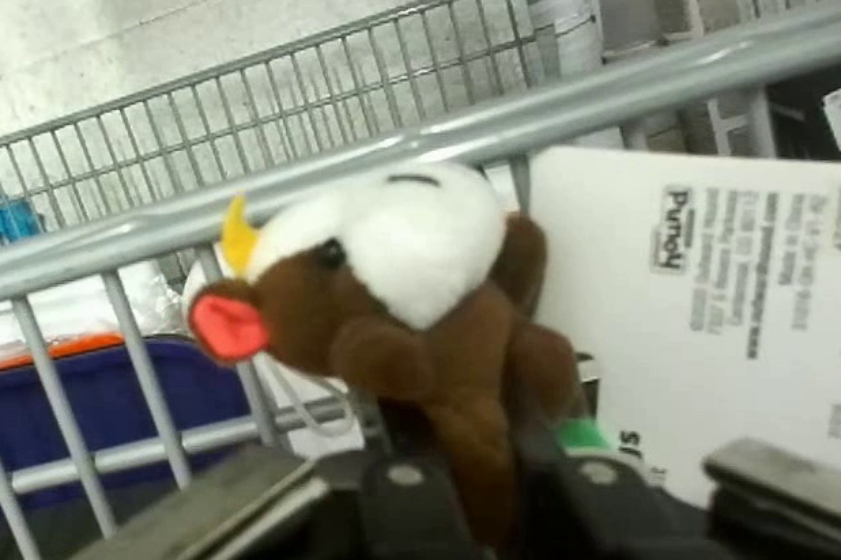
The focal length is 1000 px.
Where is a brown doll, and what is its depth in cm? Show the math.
Pixel: (391, 273)
Opposite edges: (275, 216), (566, 417)
Size in the image = √((566 - 275)² + (417 - 216)²) = 354 px
True size ≈ 6.1 cm
Distance = focal length · true size / size in the image = 1000 · 6.1 / 354 = 17.2 cm
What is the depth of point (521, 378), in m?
0.16
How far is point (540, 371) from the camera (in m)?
0.16
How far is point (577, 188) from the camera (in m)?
0.17
